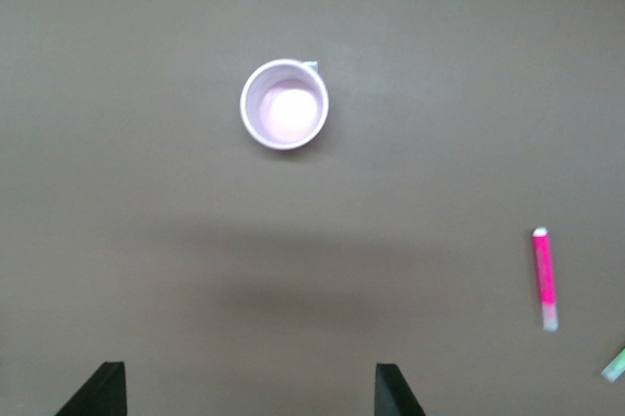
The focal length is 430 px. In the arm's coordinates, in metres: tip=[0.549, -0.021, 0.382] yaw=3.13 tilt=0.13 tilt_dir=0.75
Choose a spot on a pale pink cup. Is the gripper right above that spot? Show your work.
Pale pink cup: at (285, 106)
Spot straight below the gripper: (299, 208)
Error right in the picture ~ -0.015 m
Error up in the picture ~ 0.127 m
Picture right, in the arm's axes = (cos(yaw), sin(yaw)) = (cos(3.13), sin(3.13)) = (-1.000, 0.012)
Picture up, in the arm's axes = (-sin(yaw), cos(yaw)) = (-0.012, -1.000)
Move = error right * picture right + error up * picture up = -0.015 * (-1.000, 0.012) + 0.127 * (-0.012, -1.000) = (0.013, -0.127) m
New position = tip + move = (0.549, -0.021) + (0.013, -0.127) = (0.562, -0.148) m
Length of the move = sqrt(0.013**2 + (-0.127)**2) = 0.128 m
Lined up (within 0.02 m)? 0.128 >= 0.02, so no
